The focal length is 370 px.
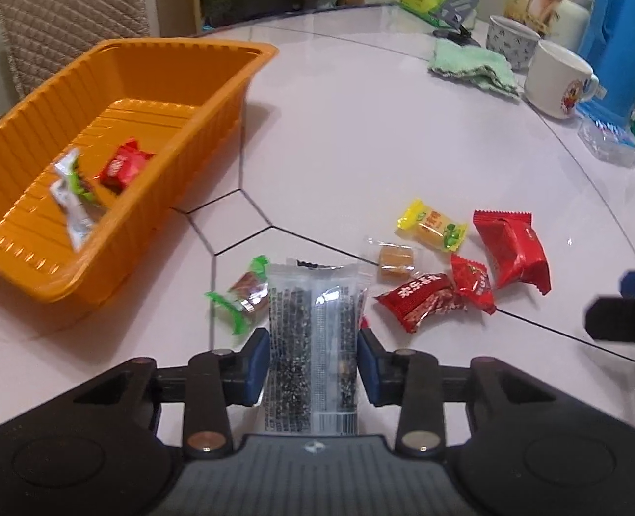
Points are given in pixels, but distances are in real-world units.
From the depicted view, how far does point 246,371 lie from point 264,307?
105mm

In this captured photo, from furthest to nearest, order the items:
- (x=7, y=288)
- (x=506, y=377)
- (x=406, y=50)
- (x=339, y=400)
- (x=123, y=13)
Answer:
(x=123, y=13), (x=406, y=50), (x=7, y=288), (x=339, y=400), (x=506, y=377)

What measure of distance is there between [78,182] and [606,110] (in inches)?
25.26

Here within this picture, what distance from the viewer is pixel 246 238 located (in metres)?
0.241

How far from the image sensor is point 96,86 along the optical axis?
303 mm

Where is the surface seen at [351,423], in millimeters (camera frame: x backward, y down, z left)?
(-138, 67, -14)

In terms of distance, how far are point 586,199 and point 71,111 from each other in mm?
529

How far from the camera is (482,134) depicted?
0.339 meters

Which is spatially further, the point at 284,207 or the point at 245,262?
the point at 284,207

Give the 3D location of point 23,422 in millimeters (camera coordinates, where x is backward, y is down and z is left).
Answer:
(-52, 35, 61)

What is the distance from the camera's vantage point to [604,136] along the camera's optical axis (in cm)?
32.7

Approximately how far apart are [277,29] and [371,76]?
0.204m

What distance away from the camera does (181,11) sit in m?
0.810

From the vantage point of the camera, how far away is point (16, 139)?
0.754 ft

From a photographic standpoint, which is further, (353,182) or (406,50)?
(406,50)

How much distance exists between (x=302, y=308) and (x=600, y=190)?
367mm

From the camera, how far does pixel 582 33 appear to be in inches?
15.16

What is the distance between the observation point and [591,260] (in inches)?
9.82

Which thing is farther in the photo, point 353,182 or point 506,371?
point 353,182

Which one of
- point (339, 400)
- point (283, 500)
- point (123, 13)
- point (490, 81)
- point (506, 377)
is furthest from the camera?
point (123, 13)

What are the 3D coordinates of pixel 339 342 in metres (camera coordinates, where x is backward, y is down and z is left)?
(-0.147, 0.035, -0.009)

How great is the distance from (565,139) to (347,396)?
418 millimetres

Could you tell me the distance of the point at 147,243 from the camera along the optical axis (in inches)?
9.06
